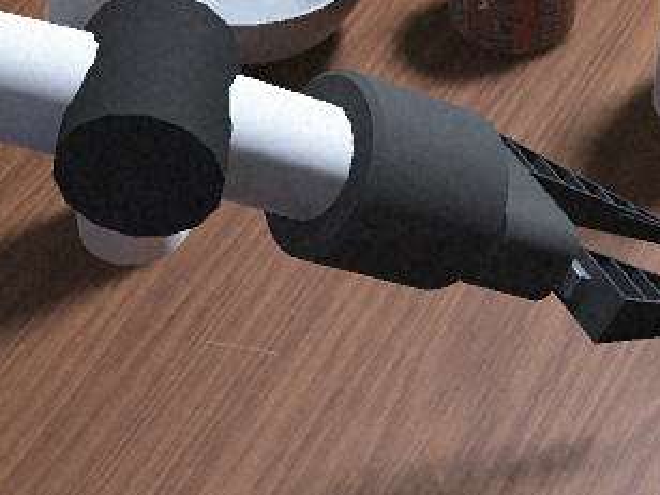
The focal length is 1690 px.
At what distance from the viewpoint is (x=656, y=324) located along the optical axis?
2.152 feet

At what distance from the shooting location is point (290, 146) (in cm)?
57.5

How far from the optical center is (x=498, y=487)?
78.8 cm

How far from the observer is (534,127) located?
0.954 metres

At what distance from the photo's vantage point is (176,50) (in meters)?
0.549

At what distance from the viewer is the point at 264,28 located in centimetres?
93.0

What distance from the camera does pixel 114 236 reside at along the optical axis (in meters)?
0.873

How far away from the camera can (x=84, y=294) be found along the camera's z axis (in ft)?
2.870

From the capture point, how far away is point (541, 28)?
979mm
